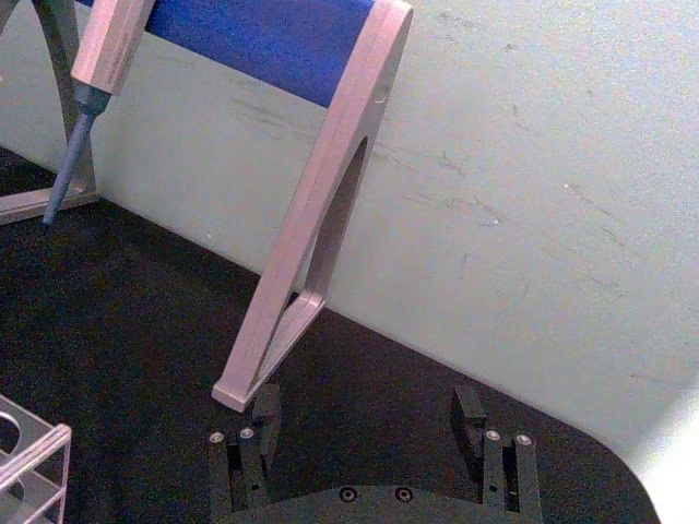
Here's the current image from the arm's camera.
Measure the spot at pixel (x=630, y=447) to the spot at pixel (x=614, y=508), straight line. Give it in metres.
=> 0.095 metres.
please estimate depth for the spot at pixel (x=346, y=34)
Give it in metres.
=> 0.252 metres.
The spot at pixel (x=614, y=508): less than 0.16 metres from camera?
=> No.
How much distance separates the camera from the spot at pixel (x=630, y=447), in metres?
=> 0.418 metres.
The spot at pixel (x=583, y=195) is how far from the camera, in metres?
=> 0.356 metres.
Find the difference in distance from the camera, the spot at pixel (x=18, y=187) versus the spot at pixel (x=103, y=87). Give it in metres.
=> 0.176 metres.
